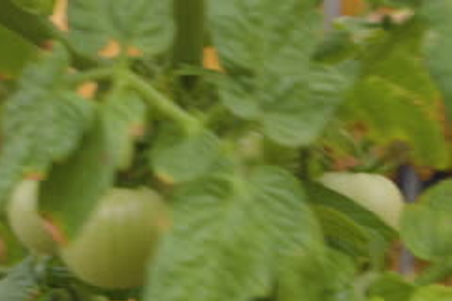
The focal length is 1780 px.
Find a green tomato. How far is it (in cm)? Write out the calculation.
Pixel: (117, 239)
Edge pixels: (83, 279), (157, 194)
Apparent span = √((157 − 83)² + (279 − 194)²) = 113 px
True span ≈ 5.0 cm
Distance = focal length × true span / apparent span = 1780 × 5.0 / 113 = 78.8 cm
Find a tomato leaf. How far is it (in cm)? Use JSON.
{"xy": [230, 260], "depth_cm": 71.5}
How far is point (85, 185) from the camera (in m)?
0.732
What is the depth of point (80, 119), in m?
0.735
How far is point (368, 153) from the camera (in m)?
0.955
